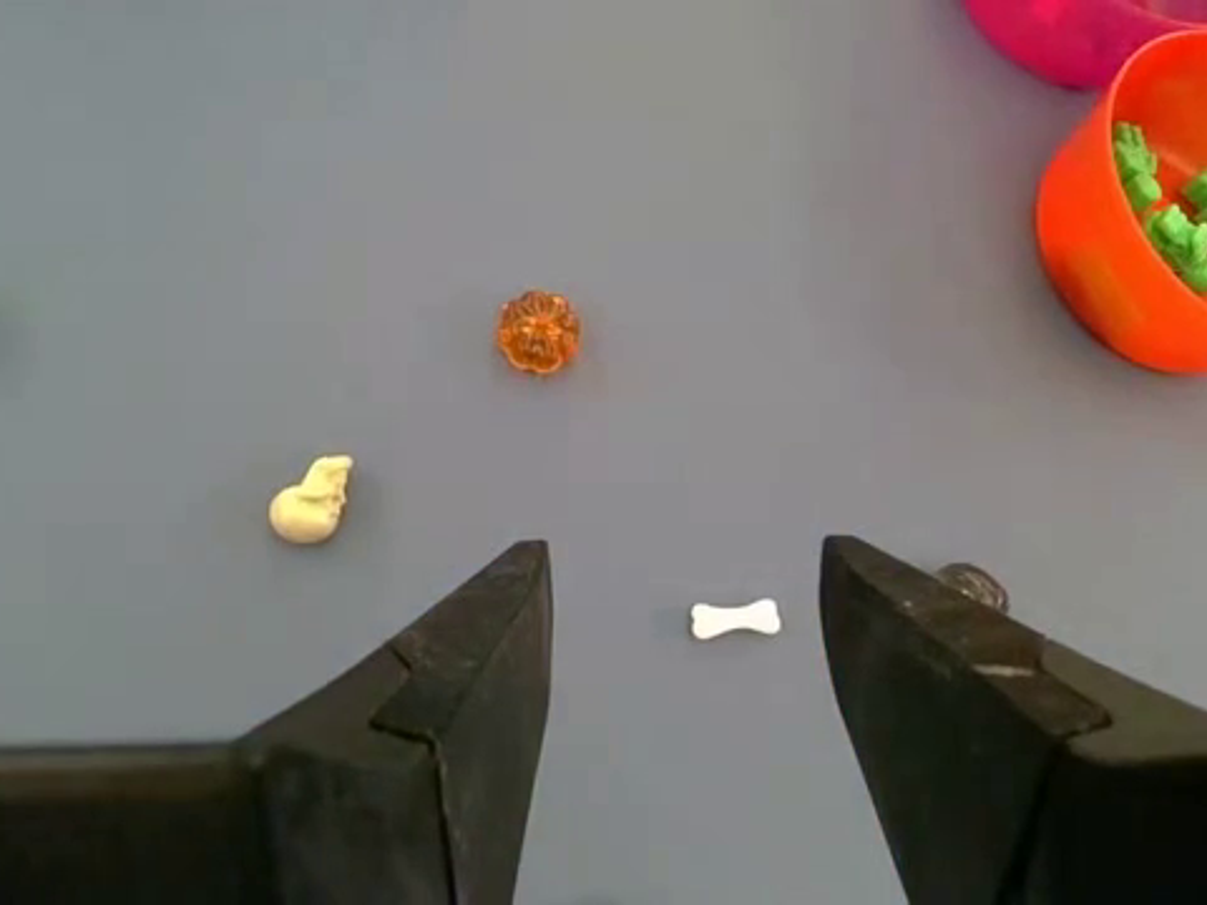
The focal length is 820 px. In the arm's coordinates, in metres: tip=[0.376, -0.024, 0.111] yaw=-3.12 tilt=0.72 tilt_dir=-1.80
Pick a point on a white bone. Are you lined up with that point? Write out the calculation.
White bone: at (735, 619)
Going straight down, the gripper lands at: (556, 658)
Gap right in the picture ≈ 0.048 m
Gap up in the picture ≈ 0.011 m
Picture right, in the arm's axes = (cos(yaw), sin(yaw)) = (cos(-3.12), sin(-3.12)) = (-1.000, -0.022)
Picture up, in the arm's axes = (-sin(yaw), cos(yaw)) = (0.022, -1.000)
Move = gap right · picture right + gap up · picture up = 0.048 · (-1.000, -0.022) + 0.011 · (0.022, -1.000) = (-0.048, -0.012) m
Goal = tip + move = (0.376, -0.024) + (-0.048, -0.012) = (0.328, -0.036) m
Length of the move = √((-0.048)² + (-0.012)²) = 0.049 m
Lined up (within 0.02 m)? 0.049 ≥ 0.02, so no
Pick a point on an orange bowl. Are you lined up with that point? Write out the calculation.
Orange bowl: at (1150, 290)
Going straight down, the gripper lands at: (556, 658)
Gap right in the picture ≈ 0.176 m
Gap up in the picture ≈ 0.110 m
Picture right, in the arm's axes = (cos(yaw), sin(yaw)) = (cos(-3.12), sin(-3.12)) = (-1.000, -0.022)
Picture up, in the arm's axes = (-sin(yaw), cos(yaw)) = (0.022, -1.000)
Move = gap right · picture right + gap up · picture up = 0.176 · (-1.000, -0.022) + 0.110 · (0.022, -1.000) = (-0.174, -0.114) m
Goal = tip + move = (0.376, -0.024) + (-0.174, -0.114) = (0.202, -0.138) m
Length of the move = √((-0.174)² + (-0.114)²) = 0.208 m
Lined up (within 0.02 m)? 0.208 ≥ 0.02, so no
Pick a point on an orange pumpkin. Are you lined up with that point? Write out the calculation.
Orange pumpkin: at (536, 333)
Going straight down, the gripper lands at: (556, 658)
Gap right in the picture ≈ -0.009 m
Gap up in the picture ≈ 0.087 m
Picture right, in the arm's axes = (cos(yaw), sin(yaw)) = (cos(-3.12), sin(-3.12)) = (-1.000, -0.022)
Picture up, in the arm's axes = (-sin(yaw), cos(yaw)) = (0.022, -1.000)
Move = gap right · picture right + gap up · picture up = -0.009 · (-1.000, -0.022) + 0.087 · (0.022, -1.000) = (0.011, -0.087) m
Goal = tip + move = (0.376, -0.024) + (0.011, -0.087) = (0.387, -0.111) m
Length of the move = √(0.011² + (-0.087)²) = 0.088 m
Lined up (within 0.02 m)? 0.088 ≥ 0.02, so no
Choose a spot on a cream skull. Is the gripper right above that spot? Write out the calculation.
Cream skull: at (310, 504)
Going straight down, the gripper lands at: (556, 658)
Gap right in the picture ≈ -0.063 m
Gap up in the picture ≈ 0.034 m
Picture right, in the arm's axes = (cos(yaw), sin(yaw)) = (cos(-3.12), sin(-3.12)) = (-1.000, -0.022)
Picture up, in the arm's axes = (-sin(yaw), cos(yaw)) = (0.022, -1.000)
Move = gap right · picture right + gap up · picture up = -0.063 · (-1.000, -0.022) + 0.034 · (0.022, -1.000) = (0.064, -0.033) m
Goal = tip + move = (0.376, -0.024) + (0.064, -0.033) = (0.440, -0.057) m
Length of the move = √(0.064² + (-0.033)²) = 0.072 m
Lined up (within 0.02 m)? 0.072 ≥ 0.02, so no
